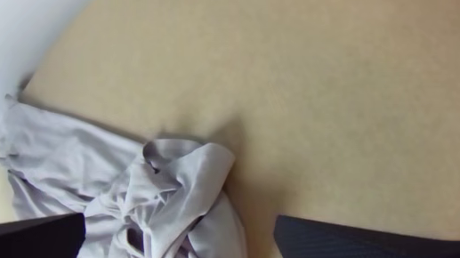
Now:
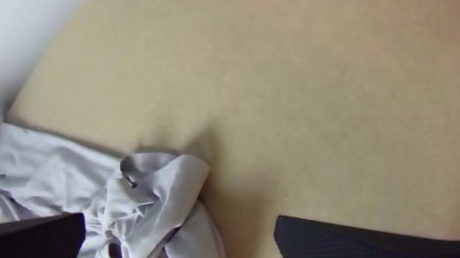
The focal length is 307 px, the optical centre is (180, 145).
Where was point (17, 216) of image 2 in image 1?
[29, 199]
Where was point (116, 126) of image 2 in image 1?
[138, 111]
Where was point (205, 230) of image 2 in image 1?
[228, 220]
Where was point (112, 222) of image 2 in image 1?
[132, 208]
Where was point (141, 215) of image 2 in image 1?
[163, 202]
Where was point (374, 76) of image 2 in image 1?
[399, 78]
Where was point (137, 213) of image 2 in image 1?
[158, 200]
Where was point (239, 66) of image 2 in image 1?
[268, 58]
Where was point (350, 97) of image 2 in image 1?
[375, 97]
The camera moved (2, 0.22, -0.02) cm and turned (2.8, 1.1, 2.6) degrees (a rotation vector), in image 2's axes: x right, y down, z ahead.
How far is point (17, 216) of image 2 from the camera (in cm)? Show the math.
Same point in image 1: (29, 199)
Lens distortion: too large to triangulate
Estimated depth ~ 47.1 cm
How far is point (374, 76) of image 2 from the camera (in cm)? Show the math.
Same point in image 1: (399, 78)
Lens distortion: too large to triangulate
Estimated depth ~ 22.8 cm
